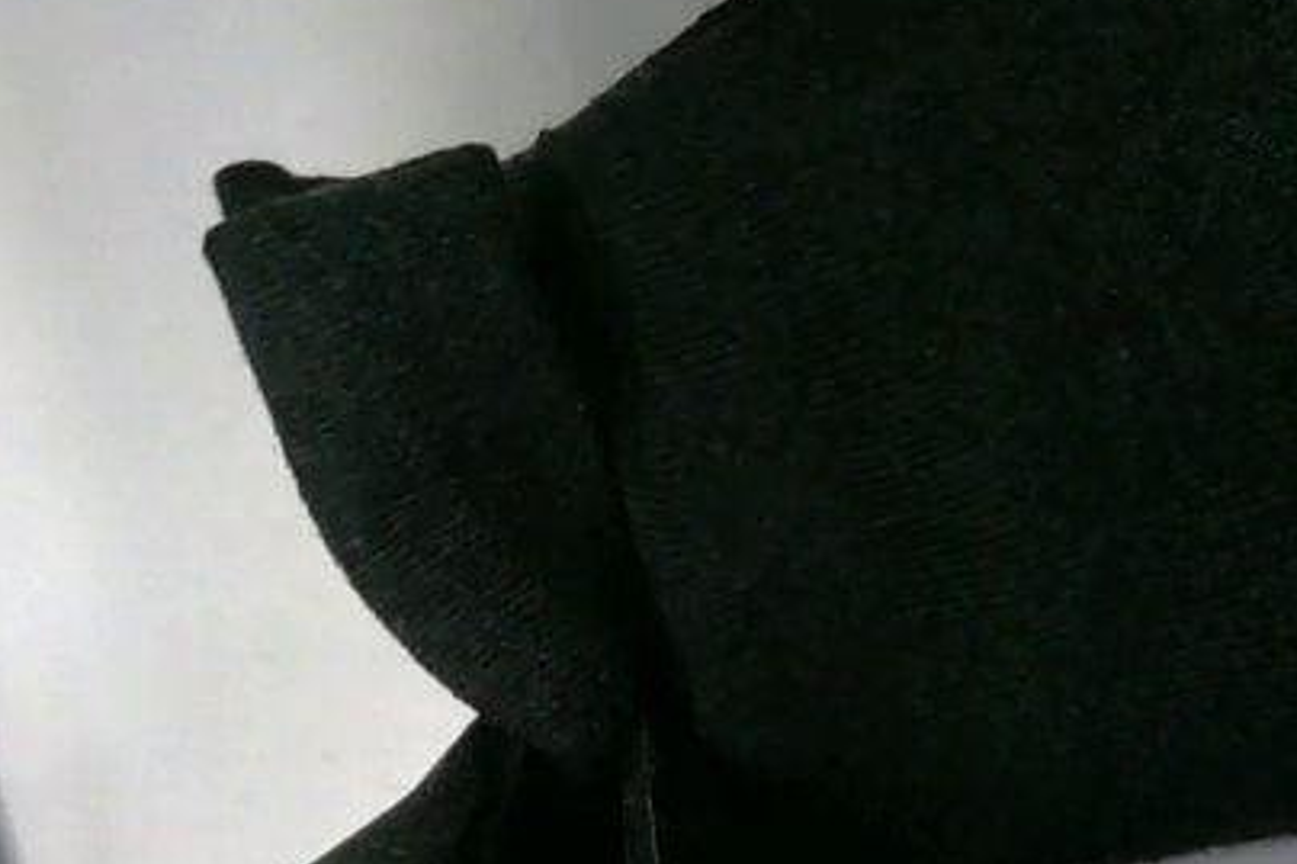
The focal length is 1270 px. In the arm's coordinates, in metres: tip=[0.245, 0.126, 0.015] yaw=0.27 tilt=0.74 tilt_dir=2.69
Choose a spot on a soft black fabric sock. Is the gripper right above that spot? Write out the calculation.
Soft black fabric sock: at (1035, 399)
Going straight down, the gripper lands at: (596, 710)
Offset right in the picture ≈ 0.048 m
Offset up in the picture ≈ 0.047 m
Picture right, in the arm's axes = (cos(yaw), sin(yaw)) = (cos(0.27), sin(0.27)) = (0.964, 0.267)
Picture up, in the arm's axes = (-sin(yaw), cos(yaw)) = (-0.267, 0.964)
Move = offset right * picture right + offset up * picture up = 0.048 * (0.964, 0.267) + 0.047 * (-0.267, 0.964) = (0.034, 0.058) m
Target = tip + move = (0.245, 0.126) + (0.034, 0.058) = (0.279, 0.184) m
Distance to move = sqrt(0.034^2 + 0.058^2) = 0.067 m
Lined up (within 0.02 m)? 0.067 >= 0.02, so no
